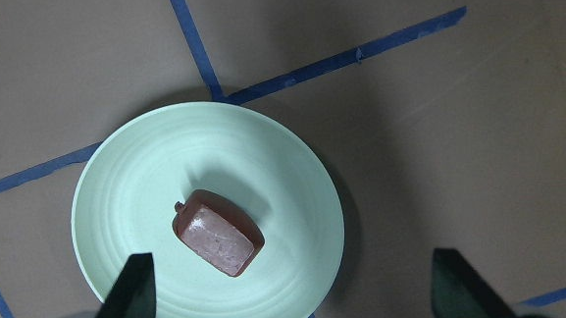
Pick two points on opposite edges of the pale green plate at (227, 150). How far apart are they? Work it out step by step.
Actual size: about 19.6 cm
Opposite edges: (72, 218), (341, 218)
Size in pixels = 341 - 72 = 269 px
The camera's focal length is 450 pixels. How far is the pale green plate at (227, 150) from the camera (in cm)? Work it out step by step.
Distance = focal length * actual size / size in pixels = 450 * 19.6 / 269 = 32.8 cm
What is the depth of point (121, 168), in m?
0.339
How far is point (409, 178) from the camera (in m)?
0.343
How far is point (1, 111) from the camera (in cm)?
34.6
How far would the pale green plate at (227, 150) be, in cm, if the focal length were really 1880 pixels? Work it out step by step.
Distance = focal length * actual size / size in pixels = 1880 * 19.6 / 269 = 137.0 cm
